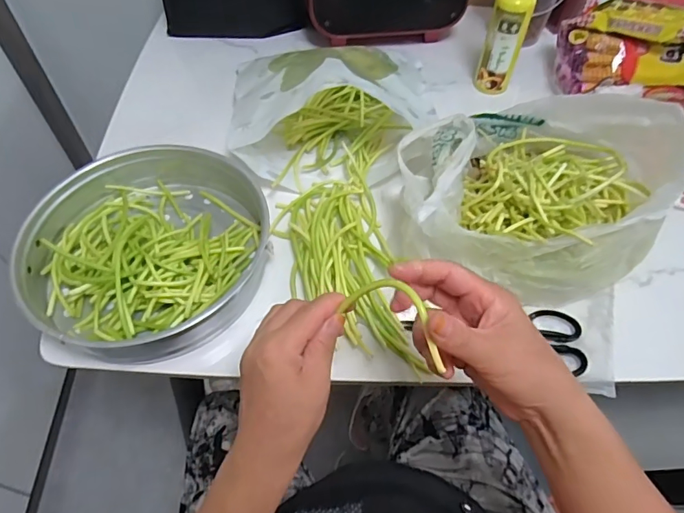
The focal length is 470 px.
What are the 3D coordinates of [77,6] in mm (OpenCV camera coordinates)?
(-573, -543, 979)

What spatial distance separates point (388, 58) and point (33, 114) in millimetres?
863

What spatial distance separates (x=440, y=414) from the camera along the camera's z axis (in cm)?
63.3

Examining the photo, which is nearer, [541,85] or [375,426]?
[541,85]

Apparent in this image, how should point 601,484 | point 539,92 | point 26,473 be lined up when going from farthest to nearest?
point 26,473 → point 539,92 → point 601,484

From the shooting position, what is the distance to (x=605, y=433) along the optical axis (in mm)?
306

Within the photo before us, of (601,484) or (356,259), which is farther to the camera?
(356,259)

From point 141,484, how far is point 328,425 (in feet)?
1.538

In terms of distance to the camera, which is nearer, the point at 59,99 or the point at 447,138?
the point at 447,138

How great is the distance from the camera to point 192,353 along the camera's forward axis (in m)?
0.500

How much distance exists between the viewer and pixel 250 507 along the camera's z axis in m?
0.296

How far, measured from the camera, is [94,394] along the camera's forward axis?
1154mm

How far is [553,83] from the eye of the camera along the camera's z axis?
741mm

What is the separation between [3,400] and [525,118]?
106.8 centimetres

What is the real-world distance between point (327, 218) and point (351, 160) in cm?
10.8

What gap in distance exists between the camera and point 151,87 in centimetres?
74.8

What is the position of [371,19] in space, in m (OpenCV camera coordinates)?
(0.050, -0.400, 0.780)

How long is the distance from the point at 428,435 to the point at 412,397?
77mm

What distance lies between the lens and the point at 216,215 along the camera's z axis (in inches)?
23.26

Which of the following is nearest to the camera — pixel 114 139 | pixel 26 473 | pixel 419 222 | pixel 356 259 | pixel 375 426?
pixel 419 222

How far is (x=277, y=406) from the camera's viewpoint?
302 millimetres

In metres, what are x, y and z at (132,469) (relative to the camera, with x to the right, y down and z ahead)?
(-0.501, 0.509, 1.112)

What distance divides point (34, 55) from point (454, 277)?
1.152 meters
